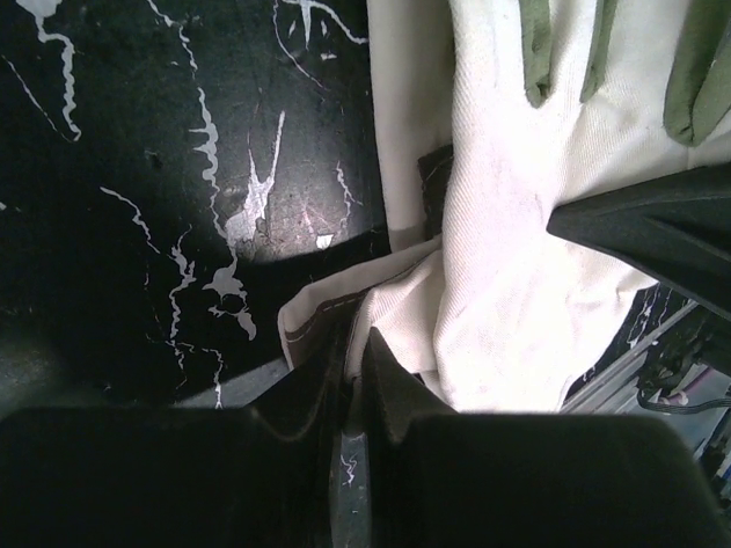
Query: Estimate depth: the surface at (75, 305). Report lengths in centimetres.
Result: 10.1 centimetres
Query: Estimate depth: the surface at (667, 181). Report lengths in centimetres.
Result: 15.4 centimetres
Query: Estimate depth: the surface at (112, 304). Report lengths in centimetres.
Result: 10.6 centimetres
Query: Estimate depth: the surface at (228, 16). Report lengths in centimetres.
Result: 9.5 centimetres
